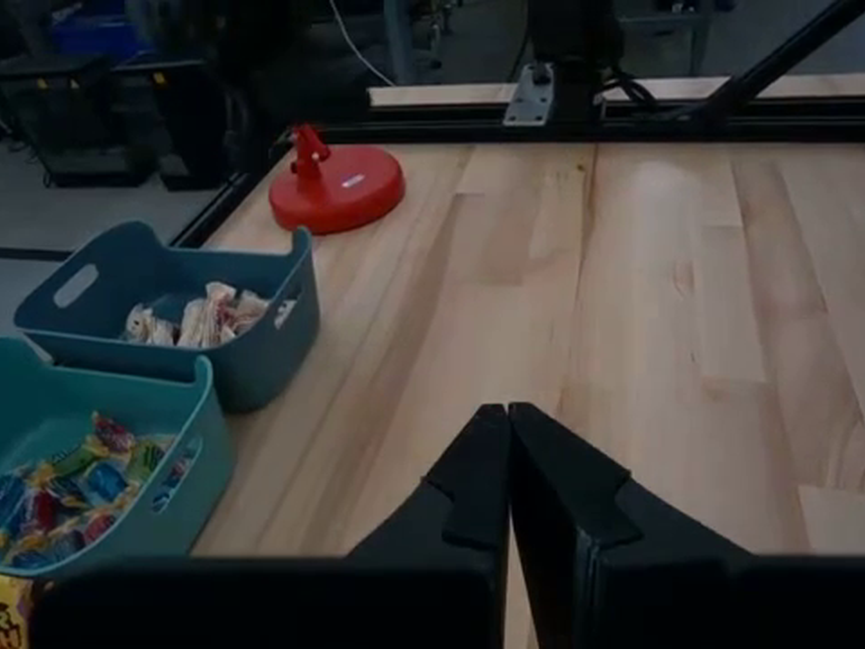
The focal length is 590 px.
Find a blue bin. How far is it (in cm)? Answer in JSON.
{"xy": [155, 276], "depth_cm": 51.8}
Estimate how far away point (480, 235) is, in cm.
55.7
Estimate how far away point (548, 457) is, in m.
0.08
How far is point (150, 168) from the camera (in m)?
2.71
